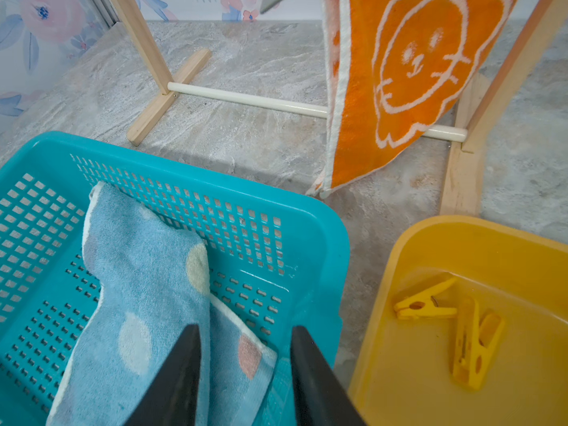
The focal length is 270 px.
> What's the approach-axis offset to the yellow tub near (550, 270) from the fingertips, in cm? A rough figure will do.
Around 8cm to go.
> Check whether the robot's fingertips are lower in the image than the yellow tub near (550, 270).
Yes.
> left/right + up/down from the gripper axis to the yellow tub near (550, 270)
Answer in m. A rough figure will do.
You'd move 0.21m right and 0.04m down.
